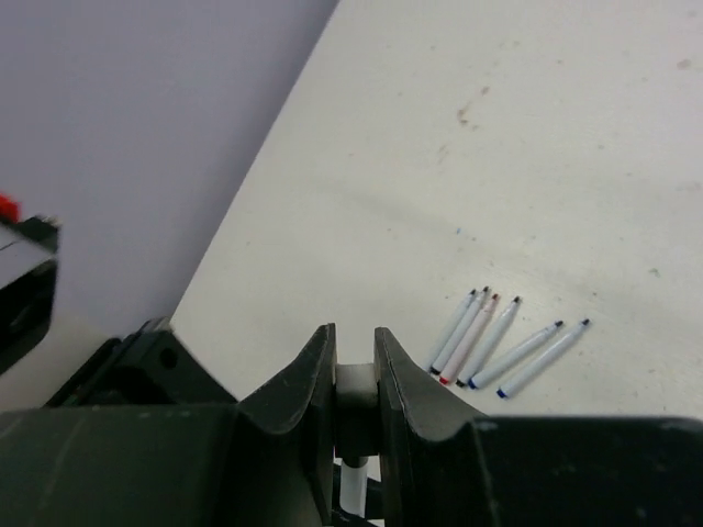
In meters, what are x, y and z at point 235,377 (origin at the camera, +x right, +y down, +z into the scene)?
(-0.150, 0.129, 0.520)

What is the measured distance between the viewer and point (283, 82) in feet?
2.168

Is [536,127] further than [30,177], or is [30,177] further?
[30,177]

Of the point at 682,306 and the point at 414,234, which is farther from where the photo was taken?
the point at 414,234

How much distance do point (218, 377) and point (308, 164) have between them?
294mm

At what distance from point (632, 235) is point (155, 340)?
326 millimetres

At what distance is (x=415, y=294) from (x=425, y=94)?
0.230m

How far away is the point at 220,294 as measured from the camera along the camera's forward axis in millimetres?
586

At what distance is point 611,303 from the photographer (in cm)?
31.4

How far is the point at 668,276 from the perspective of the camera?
298 mm

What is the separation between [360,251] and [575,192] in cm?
21.3

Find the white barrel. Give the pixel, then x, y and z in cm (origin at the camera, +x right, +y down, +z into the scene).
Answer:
[352, 489], at (-0.3, 7.7, 15.2)

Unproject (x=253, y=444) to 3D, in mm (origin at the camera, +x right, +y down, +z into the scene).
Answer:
(-10, 17, 41)

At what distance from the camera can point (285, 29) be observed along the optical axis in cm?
62.9

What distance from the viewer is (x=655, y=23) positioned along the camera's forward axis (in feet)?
1.169

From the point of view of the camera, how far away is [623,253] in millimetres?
319

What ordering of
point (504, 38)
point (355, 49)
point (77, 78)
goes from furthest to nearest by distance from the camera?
point (355, 49)
point (77, 78)
point (504, 38)

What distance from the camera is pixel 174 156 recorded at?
1.946 ft
